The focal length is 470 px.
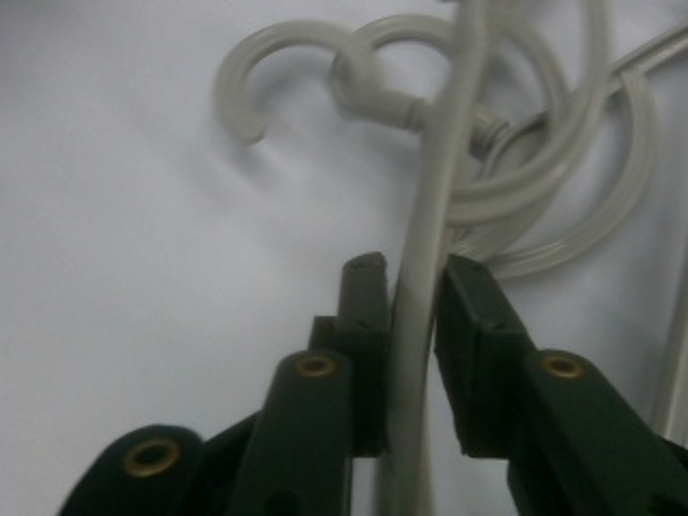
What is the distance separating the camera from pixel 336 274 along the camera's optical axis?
0.574 feet

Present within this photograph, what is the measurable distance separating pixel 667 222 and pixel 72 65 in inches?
10.29

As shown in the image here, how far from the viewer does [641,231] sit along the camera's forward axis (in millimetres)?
168

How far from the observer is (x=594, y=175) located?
176 mm

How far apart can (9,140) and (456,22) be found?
0.655ft

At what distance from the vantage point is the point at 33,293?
7.32 inches

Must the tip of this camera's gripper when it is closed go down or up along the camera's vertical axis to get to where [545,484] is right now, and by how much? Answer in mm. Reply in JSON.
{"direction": "down", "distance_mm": 23}

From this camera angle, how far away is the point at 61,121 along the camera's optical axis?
0.689ft

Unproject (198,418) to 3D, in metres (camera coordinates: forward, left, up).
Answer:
(0.164, 0.050, -0.056)

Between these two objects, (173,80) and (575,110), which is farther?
(173,80)

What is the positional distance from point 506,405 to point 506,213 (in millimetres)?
87

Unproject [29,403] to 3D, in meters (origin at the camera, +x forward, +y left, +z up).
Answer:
(0.173, 0.113, -0.052)

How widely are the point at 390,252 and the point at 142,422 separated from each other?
0.350ft

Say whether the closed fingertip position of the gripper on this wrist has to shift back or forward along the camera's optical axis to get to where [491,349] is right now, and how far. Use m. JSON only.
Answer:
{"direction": "back", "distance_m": 0.039}

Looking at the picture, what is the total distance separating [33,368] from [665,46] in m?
0.276

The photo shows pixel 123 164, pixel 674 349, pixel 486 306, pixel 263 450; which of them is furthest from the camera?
pixel 123 164

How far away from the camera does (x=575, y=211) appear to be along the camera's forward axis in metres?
0.172

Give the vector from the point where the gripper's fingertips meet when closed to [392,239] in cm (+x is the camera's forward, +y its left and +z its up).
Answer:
(6.6, -0.4, 1.4)

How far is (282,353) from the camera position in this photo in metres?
0.168

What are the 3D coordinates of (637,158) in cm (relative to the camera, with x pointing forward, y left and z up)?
(17.0, -11.1, 3.8)

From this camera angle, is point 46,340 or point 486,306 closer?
point 486,306

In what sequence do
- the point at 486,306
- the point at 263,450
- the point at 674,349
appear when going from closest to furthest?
the point at 263,450, the point at 486,306, the point at 674,349

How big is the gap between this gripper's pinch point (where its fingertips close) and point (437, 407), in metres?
0.064

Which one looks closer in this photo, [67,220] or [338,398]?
[338,398]

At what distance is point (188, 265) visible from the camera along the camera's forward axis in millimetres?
183

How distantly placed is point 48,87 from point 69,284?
0.097m

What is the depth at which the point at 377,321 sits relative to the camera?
78mm
